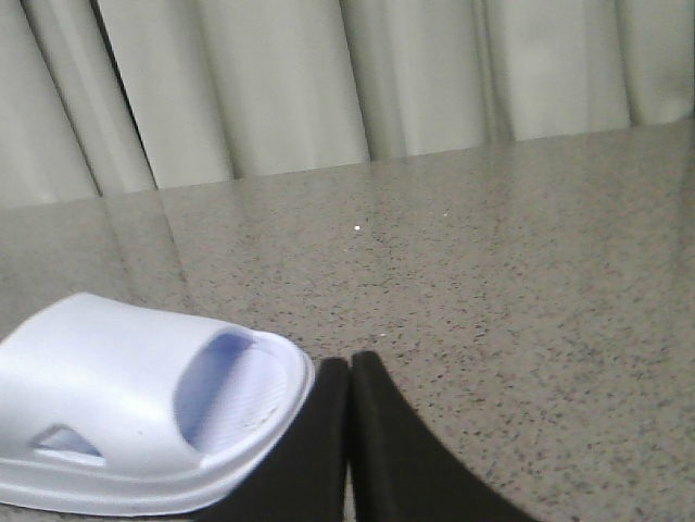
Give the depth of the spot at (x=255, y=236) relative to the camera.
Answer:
about 45.8 cm
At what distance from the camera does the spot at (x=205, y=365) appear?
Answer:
about 23.8 cm
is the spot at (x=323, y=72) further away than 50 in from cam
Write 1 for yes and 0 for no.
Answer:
0
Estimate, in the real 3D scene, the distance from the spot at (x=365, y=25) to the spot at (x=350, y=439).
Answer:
about 55.7 cm
